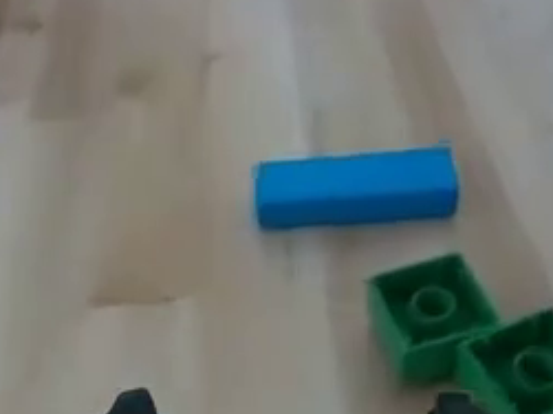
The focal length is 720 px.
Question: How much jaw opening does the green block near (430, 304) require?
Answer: 35 millimetres

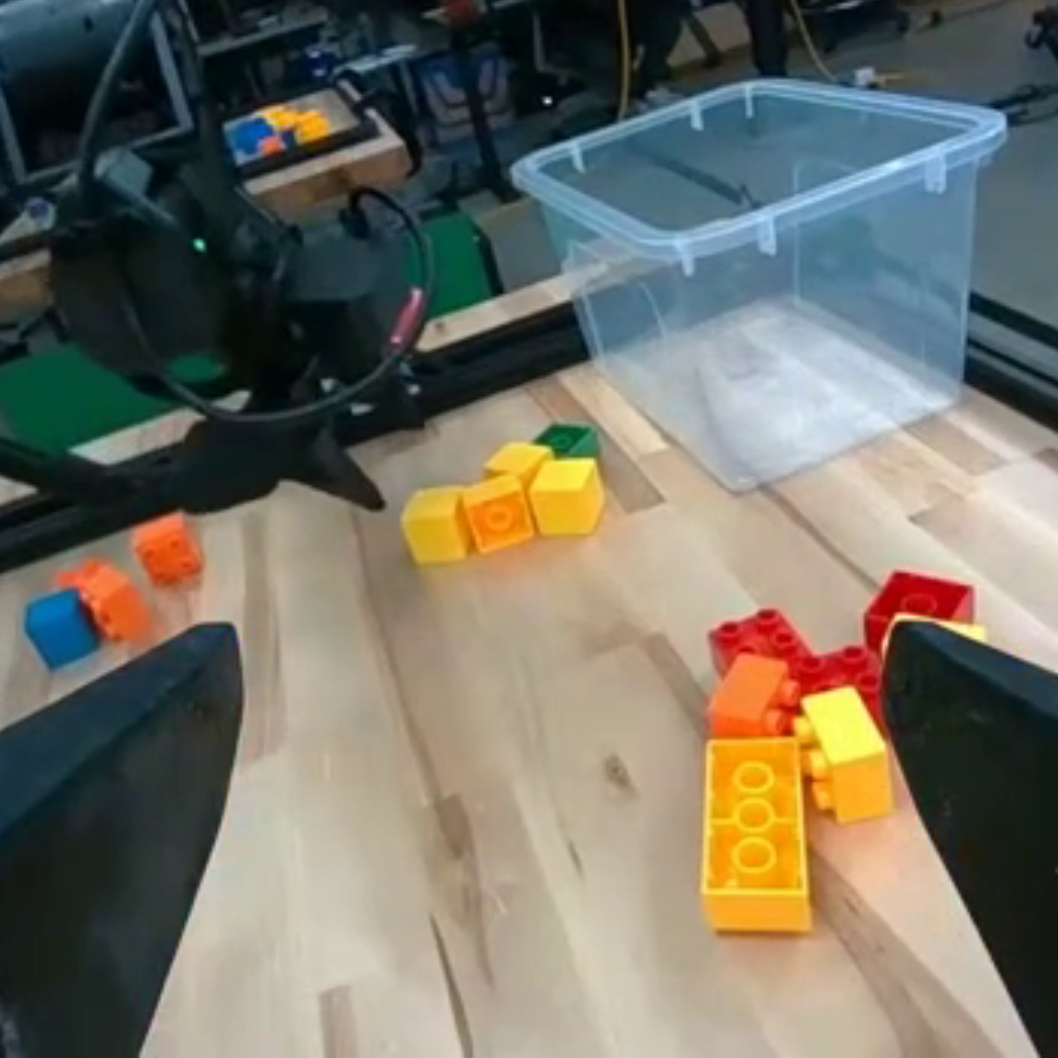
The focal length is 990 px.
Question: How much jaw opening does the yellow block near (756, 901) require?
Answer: 31 millimetres

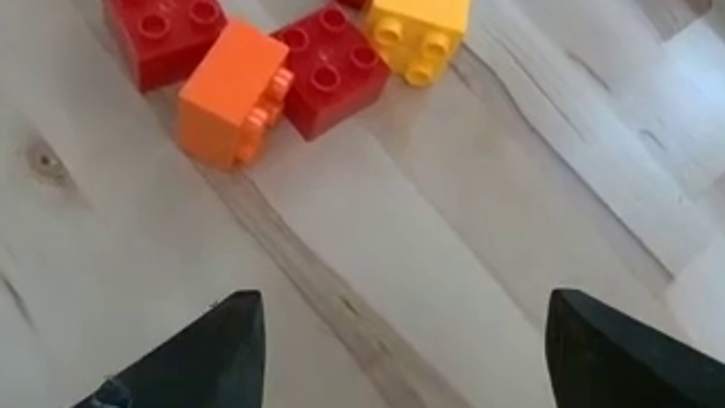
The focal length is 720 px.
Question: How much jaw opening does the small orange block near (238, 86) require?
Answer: 26 millimetres

